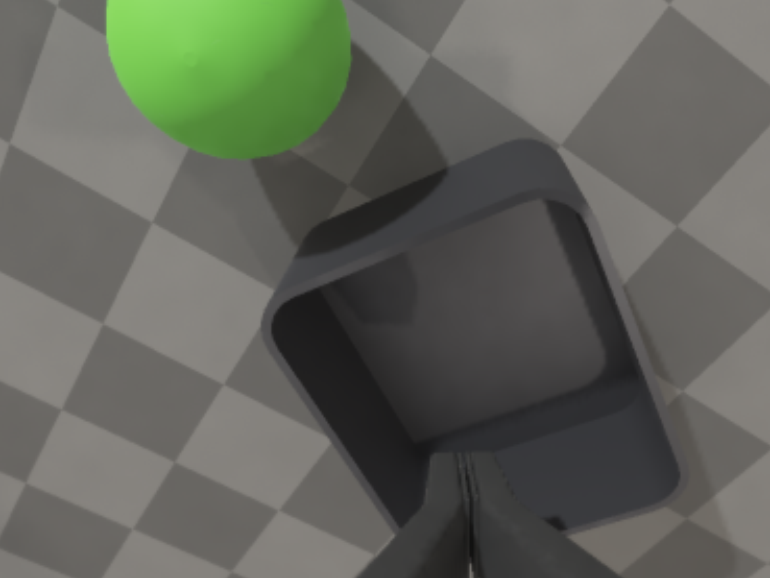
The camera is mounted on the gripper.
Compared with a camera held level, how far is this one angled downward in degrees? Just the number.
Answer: 61
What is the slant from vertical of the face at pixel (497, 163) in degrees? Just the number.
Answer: 0
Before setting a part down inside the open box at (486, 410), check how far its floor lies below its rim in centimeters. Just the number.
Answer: 4.0
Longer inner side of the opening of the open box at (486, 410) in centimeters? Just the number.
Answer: 10.0
